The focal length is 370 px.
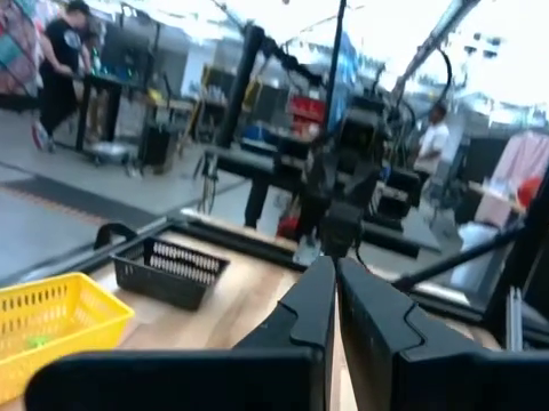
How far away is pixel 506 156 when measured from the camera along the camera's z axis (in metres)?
3.511

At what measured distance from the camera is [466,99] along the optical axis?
4.215 m

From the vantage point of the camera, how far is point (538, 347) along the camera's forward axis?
722mm

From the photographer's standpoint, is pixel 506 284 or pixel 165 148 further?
pixel 165 148

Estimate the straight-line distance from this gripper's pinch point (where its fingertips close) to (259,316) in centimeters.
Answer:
50.8

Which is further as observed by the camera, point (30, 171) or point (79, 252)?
point (30, 171)

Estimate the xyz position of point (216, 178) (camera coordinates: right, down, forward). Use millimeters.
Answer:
(-195, -92, 1290)

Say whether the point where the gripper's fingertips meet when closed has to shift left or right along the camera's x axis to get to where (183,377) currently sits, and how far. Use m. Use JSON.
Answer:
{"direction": "left", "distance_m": 0.027}

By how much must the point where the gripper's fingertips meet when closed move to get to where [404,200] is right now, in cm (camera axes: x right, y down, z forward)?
(14.8, -2.7, 35.6)

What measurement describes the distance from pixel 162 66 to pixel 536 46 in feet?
14.217

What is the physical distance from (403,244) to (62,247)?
2209 millimetres

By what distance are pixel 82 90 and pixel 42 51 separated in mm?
502

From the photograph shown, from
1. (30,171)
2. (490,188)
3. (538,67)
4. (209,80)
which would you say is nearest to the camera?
(490,188)

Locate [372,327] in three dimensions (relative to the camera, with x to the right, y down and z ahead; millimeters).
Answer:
(19, 23, 69)

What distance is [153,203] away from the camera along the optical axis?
12.080ft

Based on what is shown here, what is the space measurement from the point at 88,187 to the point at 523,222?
3.698 meters

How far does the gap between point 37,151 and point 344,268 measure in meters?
5.036

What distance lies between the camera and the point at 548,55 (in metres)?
3.796

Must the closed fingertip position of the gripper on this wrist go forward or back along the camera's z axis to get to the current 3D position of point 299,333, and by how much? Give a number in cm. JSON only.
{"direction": "back", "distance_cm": 4.7}

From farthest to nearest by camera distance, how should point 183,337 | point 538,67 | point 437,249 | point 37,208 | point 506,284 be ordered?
1. point 538,67
2. point 37,208
3. point 437,249
4. point 506,284
5. point 183,337

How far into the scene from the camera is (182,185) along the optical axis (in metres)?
4.512

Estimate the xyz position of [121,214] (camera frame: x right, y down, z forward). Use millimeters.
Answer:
(-1282, 73, 3225)

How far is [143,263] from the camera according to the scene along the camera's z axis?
642 millimetres

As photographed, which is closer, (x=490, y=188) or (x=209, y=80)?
(x=490, y=188)

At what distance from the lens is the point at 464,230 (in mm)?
3457

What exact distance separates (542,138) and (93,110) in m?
4.806

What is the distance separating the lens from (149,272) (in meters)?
0.546
